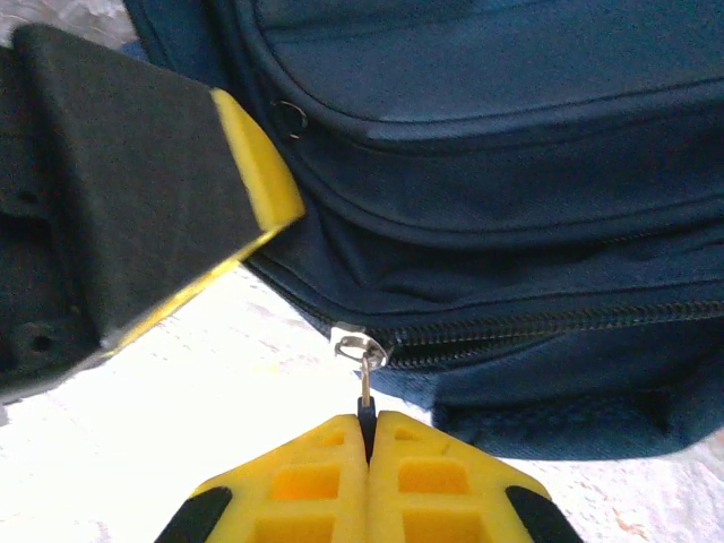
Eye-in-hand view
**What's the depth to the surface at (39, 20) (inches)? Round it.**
Approx. 8 in.

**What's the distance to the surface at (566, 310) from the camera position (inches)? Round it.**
Approx. 4 in.

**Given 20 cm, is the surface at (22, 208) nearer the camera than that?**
Yes.

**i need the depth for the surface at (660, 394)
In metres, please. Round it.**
Approx. 0.16 m.

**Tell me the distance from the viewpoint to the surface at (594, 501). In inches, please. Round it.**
Approx. 7 in.

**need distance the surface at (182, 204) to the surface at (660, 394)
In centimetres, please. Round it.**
Approx. 17 cm.

